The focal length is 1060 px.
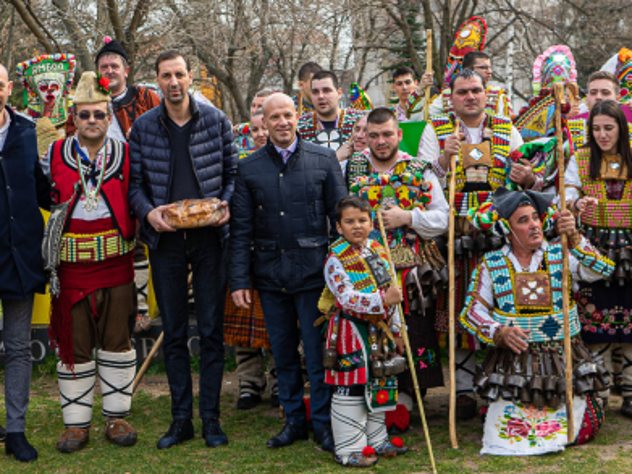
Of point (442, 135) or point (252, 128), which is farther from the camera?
point (252, 128)

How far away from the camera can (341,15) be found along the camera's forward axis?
20314 millimetres

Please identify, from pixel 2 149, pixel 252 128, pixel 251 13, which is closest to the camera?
pixel 2 149

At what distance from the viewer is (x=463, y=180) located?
6.25m

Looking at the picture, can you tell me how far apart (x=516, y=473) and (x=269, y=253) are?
5.53 ft

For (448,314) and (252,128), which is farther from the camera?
(252,128)

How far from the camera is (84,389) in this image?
6013 mm

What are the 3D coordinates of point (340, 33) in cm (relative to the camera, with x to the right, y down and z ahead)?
(48, -415, 2153)

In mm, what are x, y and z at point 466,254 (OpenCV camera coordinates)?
(863, 98, 6254)

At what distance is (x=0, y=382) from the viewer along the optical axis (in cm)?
778

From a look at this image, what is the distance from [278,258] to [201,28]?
1186 centimetres

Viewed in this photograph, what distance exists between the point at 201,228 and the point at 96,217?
0.59m

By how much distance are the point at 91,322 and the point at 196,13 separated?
11.2 meters

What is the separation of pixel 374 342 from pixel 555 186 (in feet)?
5.46

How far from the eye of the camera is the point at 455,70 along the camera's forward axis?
6.55m

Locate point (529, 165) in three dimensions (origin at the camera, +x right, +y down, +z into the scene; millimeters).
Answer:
(1262, -429, 6433)

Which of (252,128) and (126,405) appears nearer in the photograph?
(126,405)

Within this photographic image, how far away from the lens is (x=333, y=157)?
18.9ft

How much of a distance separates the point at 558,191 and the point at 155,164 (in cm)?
233

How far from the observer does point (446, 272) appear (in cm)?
626

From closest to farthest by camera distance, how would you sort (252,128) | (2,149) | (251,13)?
1. (2,149)
2. (252,128)
3. (251,13)

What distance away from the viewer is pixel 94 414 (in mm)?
6767

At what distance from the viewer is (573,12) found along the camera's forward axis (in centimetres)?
3456
